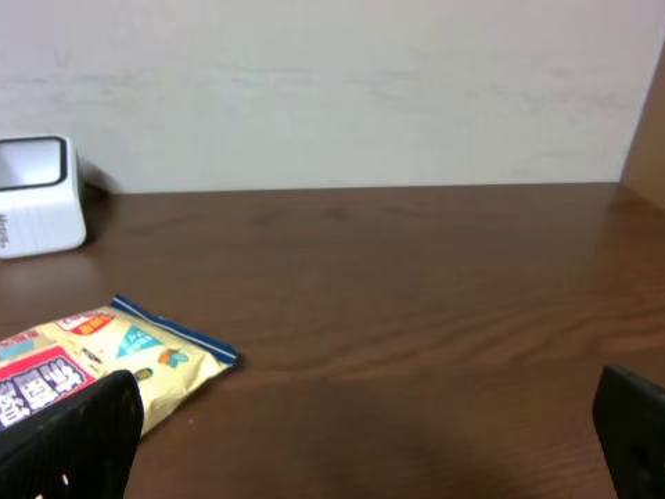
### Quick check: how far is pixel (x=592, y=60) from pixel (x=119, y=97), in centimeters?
60.1

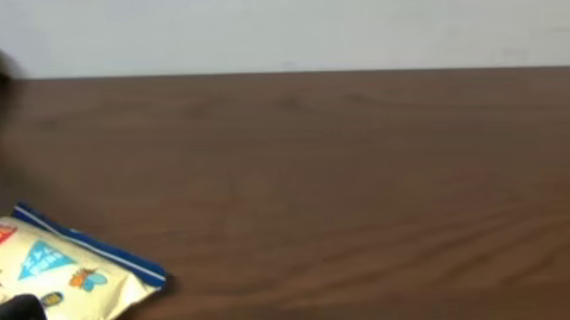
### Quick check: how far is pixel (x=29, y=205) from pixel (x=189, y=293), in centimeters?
15.2

